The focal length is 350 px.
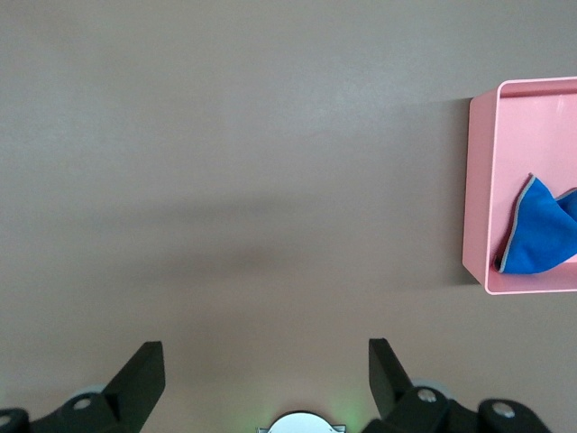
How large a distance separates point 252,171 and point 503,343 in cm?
58.6

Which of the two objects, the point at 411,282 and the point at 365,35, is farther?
the point at 411,282

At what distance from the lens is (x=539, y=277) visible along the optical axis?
58.6 cm

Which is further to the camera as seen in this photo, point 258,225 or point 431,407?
point 258,225

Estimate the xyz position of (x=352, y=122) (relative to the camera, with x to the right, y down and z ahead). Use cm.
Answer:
(10.7, -16.4, 59.7)

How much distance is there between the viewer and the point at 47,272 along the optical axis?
0.674m

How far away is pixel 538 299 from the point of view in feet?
2.147

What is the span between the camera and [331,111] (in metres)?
0.595

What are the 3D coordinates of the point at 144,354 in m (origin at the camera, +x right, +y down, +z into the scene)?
(-0.057, 0.053, 0.135)

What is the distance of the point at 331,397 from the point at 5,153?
0.776m

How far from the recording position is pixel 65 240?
65.9 centimetres

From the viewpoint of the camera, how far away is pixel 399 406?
0.102 m

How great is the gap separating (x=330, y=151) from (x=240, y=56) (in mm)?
219

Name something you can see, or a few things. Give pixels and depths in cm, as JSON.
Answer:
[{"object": "cloth", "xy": [541, 225], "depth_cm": 57.1}, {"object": "pink bin", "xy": [477, 207], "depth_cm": 57.0}]

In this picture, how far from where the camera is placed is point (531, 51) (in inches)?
22.26

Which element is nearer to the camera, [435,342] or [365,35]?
[365,35]

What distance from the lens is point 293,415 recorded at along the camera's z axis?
711mm

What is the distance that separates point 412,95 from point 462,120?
0.098 m
